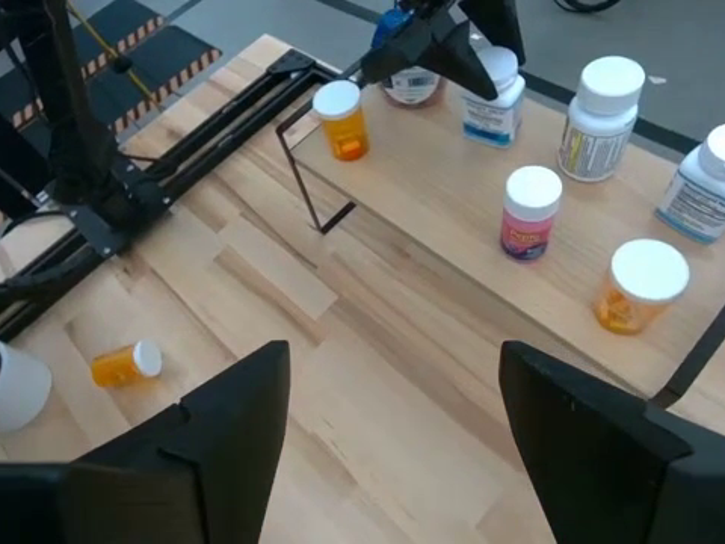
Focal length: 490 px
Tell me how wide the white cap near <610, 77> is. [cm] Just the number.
4.1
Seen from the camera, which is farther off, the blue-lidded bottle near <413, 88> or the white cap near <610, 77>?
blue-lidded bottle
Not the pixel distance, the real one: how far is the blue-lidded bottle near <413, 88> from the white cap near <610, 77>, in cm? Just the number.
19.3
